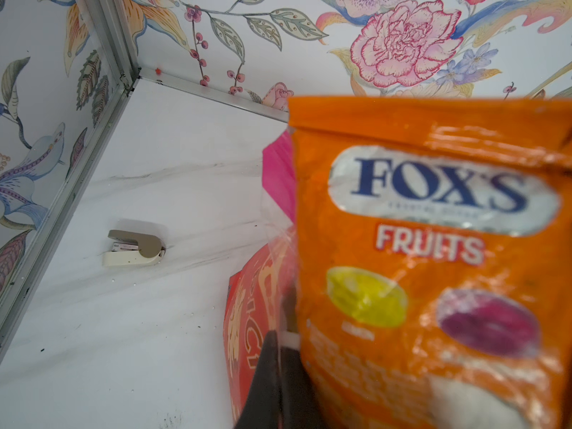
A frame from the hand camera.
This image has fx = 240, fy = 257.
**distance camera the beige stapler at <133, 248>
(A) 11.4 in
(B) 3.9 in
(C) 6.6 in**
A

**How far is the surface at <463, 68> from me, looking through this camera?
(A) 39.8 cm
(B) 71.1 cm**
A

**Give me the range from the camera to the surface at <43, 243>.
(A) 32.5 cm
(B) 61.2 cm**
A

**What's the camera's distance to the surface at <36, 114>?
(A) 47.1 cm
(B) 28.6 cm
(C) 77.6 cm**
B

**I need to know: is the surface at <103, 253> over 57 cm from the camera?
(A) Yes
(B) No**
B

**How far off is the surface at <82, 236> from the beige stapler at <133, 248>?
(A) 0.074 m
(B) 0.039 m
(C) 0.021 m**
A

